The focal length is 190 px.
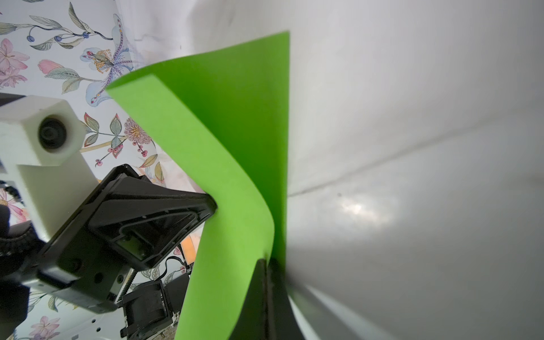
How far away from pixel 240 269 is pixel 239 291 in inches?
0.42

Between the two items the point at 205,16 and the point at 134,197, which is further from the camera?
the point at 134,197

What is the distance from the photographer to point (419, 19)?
1.16 inches

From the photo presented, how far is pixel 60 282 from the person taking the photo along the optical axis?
0.12 meters

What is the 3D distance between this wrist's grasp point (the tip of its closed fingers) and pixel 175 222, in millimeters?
106

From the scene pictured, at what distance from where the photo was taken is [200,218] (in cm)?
15.7

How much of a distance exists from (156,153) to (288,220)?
68.3 centimetres

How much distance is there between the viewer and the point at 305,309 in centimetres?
8.2

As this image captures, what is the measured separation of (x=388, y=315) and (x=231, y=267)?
94mm

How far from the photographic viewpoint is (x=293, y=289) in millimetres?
86

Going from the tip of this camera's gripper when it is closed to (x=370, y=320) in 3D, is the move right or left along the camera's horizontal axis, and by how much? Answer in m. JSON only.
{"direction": "right", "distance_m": 0.031}

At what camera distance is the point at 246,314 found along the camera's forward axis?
0.06 m

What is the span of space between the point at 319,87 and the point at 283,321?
65 mm

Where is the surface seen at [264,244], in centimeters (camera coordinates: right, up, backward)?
(0.0, -3.9, -9.3)

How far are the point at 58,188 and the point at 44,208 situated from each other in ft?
0.05

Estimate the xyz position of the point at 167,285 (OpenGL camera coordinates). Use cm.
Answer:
(-22.4, -26.8, -43.5)

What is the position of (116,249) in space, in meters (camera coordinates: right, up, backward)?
(-0.114, -0.063, -0.145)

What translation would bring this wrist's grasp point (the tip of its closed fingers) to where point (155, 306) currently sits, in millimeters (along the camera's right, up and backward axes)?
(-223, -228, -293)

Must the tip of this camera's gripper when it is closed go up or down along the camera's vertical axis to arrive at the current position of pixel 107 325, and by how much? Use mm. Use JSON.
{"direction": "down", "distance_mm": 234}

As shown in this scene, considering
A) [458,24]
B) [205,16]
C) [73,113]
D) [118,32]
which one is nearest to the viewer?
[458,24]

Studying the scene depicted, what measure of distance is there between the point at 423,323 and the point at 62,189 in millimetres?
205

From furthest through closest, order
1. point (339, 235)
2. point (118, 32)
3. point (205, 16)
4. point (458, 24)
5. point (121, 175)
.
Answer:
point (118, 32)
point (121, 175)
point (205, 16)
point (339, 235)
point (458, 24)

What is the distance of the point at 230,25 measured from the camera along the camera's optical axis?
6.8cm

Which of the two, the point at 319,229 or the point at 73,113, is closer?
the point at 319,229

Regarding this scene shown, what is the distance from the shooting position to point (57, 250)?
4.63 inches

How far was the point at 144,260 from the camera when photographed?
157 mm

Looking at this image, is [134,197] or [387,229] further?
[134,197]
